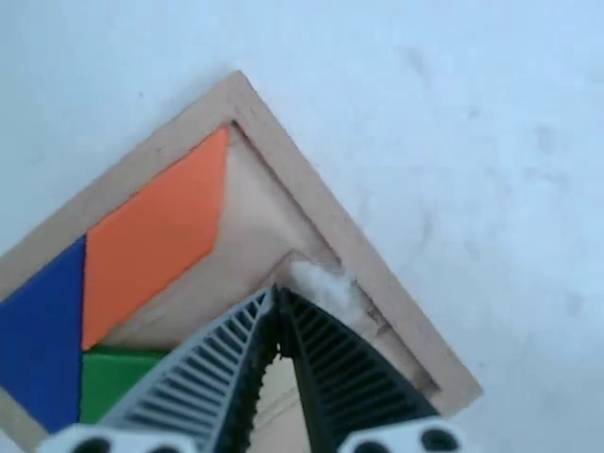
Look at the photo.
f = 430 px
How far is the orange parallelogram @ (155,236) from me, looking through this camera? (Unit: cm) Somewhere near 12.0 centimeters.
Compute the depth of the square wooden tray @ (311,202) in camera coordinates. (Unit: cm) That's 12.4 centimeters.
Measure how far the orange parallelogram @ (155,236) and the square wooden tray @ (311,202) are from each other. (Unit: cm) 4.5 centimeters
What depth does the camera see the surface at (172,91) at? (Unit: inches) Around 4.7 inches.
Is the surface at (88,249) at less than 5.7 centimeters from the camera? no
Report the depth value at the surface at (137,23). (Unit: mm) 117 millimeters.
